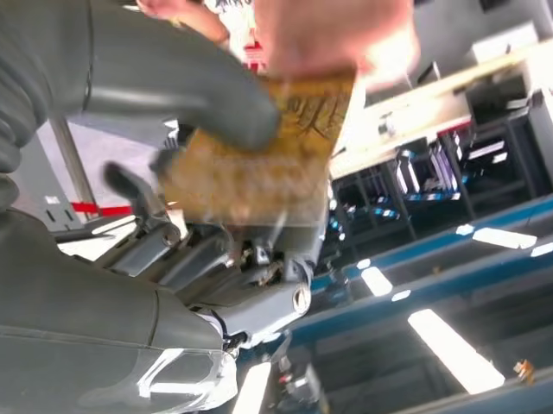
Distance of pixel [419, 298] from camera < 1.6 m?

no

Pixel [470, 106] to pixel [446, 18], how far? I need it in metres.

0.62

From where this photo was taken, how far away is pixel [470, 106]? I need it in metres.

2.61

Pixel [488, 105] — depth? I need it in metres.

2.61

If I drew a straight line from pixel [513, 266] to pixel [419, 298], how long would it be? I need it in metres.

0.94

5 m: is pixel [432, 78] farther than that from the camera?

no

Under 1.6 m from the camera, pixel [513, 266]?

no

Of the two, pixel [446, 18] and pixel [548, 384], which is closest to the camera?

pixel [548, 384]

